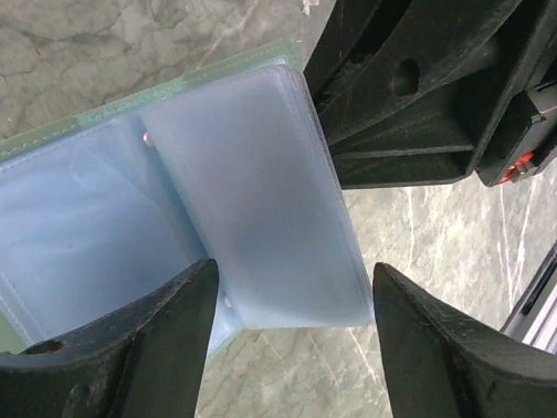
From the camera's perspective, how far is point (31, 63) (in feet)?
0.457

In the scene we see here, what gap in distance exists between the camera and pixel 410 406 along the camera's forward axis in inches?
3.89

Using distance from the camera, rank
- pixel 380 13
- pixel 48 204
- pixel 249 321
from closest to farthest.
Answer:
pixel 380 13 → pixel 48 204 → pixel 249 321

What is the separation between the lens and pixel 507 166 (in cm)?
13.1

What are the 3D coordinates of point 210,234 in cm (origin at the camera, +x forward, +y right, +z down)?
(15.9, -2.5, 0.9)

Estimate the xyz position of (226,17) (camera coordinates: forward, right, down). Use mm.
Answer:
(181, -22, -79)

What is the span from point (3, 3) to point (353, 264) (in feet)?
0.438

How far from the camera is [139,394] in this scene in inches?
3.21

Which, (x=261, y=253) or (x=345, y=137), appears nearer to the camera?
(x=345, y=137)

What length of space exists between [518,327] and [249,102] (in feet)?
1.222

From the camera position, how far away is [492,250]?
1.078 ft

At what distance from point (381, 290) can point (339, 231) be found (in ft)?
0.072

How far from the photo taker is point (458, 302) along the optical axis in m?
0.299

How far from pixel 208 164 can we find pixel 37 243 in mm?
60

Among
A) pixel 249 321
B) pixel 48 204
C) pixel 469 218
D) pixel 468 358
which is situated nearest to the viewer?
pixel 468 358

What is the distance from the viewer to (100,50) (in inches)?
5.95

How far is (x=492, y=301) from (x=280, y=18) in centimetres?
26.8

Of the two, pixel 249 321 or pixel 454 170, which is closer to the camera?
pixel 454 170

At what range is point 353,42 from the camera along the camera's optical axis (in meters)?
0.115

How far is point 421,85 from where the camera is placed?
3.89 inches

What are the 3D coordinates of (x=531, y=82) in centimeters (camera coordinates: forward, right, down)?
(10.4, 6.2, -3.1)

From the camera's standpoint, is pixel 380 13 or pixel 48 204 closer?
pixel 380 13

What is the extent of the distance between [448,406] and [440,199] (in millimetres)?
225
